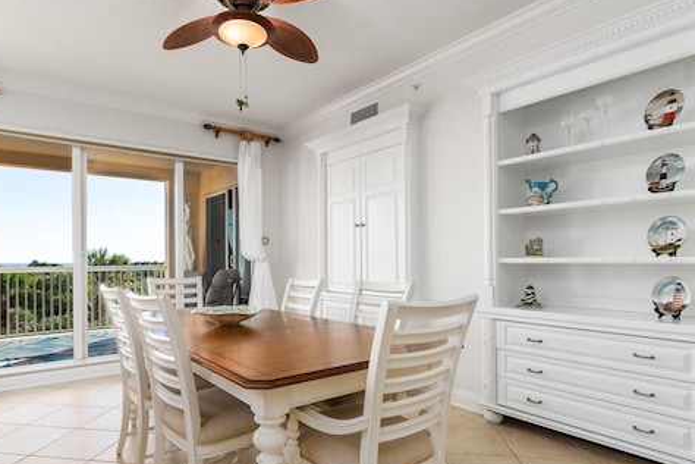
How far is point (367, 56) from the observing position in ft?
10.9

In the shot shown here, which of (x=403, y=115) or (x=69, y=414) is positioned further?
(x=403, y=115)

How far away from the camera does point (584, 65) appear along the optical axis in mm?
2496

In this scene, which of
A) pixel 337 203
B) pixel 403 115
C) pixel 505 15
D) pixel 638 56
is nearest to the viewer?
pixel 638 56

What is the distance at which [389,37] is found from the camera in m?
3.06

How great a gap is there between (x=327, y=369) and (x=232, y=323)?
0.94 meters

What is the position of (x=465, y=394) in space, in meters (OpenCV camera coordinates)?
(0.84, 1.18, 3.06)

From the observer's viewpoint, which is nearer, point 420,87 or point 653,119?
point 653,119

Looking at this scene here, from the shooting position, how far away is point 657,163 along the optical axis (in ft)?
7.69

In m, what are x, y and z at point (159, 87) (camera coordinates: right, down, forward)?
(-1.69, -1.28, 3.69)

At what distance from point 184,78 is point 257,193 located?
148 centimetres

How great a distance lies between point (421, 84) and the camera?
351 cm

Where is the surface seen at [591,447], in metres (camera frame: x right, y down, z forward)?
(1.35, 1.21, 2.42)

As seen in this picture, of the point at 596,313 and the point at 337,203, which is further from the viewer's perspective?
the point at 337,203

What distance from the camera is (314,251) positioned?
4562 millimetres

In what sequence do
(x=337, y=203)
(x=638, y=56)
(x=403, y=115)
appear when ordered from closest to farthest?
(x=638, y=56)
(x=403, y=115)
(x=337, y=203)

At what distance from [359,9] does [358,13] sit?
0.05 meters

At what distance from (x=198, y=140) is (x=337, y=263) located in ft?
6.47

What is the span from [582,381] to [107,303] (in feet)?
8.41

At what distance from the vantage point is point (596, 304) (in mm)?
2654

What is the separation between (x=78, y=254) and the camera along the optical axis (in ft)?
12.0

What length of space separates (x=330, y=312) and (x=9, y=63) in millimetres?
3315

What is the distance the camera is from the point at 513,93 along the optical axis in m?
2.79
